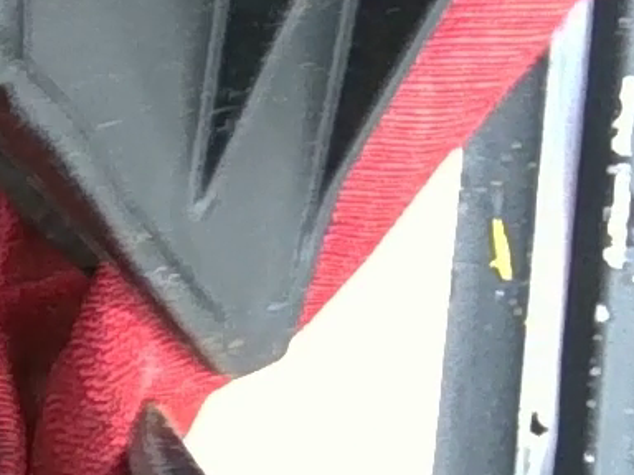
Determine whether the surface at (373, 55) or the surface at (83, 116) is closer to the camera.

surface at (83, 116)

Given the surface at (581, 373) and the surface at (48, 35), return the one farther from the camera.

surface at (581, 373)

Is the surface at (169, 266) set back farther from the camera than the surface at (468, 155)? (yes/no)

no

